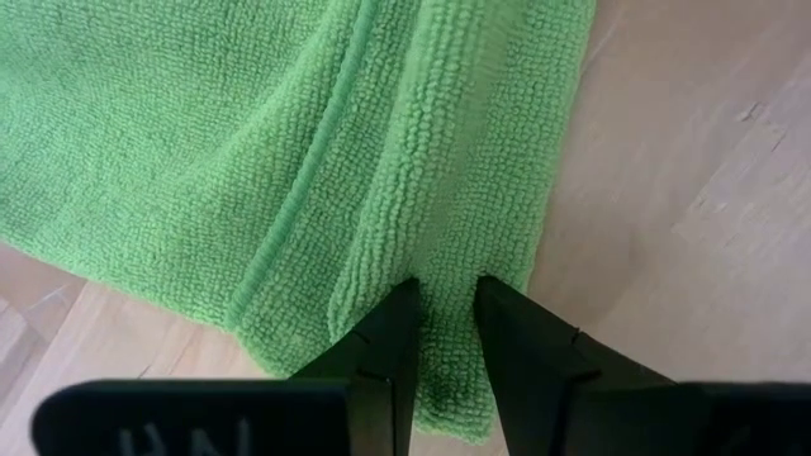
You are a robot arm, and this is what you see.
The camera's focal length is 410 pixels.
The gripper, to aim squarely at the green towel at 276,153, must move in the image up.
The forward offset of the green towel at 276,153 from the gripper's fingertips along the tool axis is 1.9 centimetres.
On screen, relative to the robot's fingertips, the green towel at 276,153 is higher.
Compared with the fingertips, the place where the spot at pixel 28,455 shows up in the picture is lower.
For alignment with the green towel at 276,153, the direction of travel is left.
